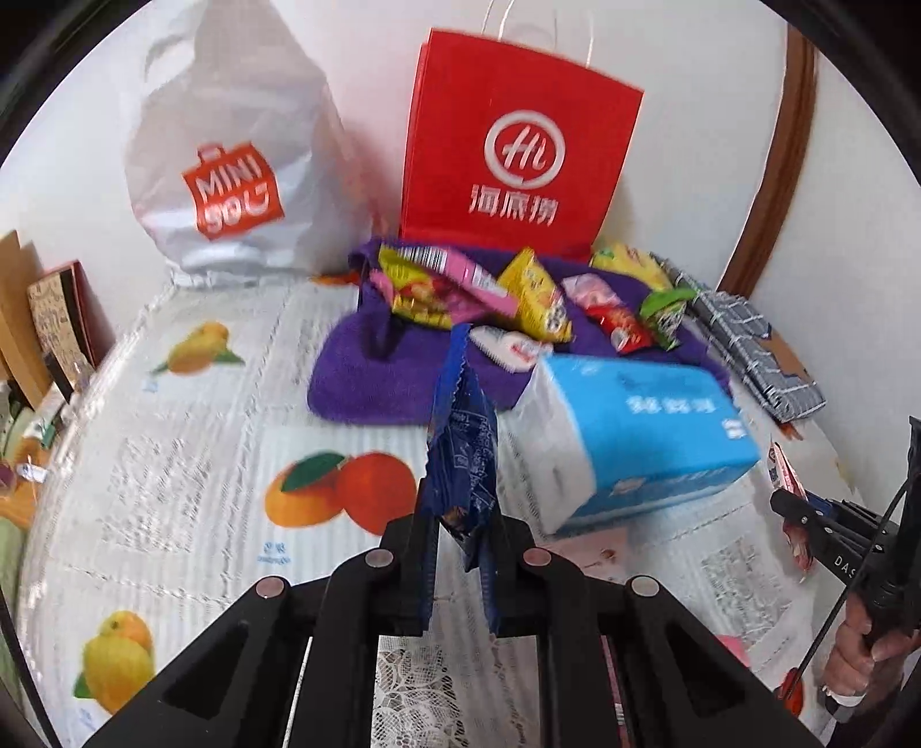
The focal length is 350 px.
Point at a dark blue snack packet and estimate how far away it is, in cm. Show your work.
Location: (459, 489)
Endpoints: (428, 443), (496, 451)
Apparent size = sqrt((496 - 428)^2 + (451 - 443)^2) = 68 px
Real size: about 2.0 cm
Distance = focal length * real size / apparent size = 350 * 2.0 / 68 = 10.3 cm
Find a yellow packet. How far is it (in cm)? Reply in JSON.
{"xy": [541, 317], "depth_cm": 26.9}
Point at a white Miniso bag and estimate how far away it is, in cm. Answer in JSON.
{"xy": [241, 170], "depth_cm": 21.8}
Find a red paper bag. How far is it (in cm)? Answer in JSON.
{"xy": [519, 136], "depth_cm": 27.6}
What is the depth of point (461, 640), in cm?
13.3
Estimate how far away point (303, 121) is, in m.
0.204
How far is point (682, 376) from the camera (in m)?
0.203
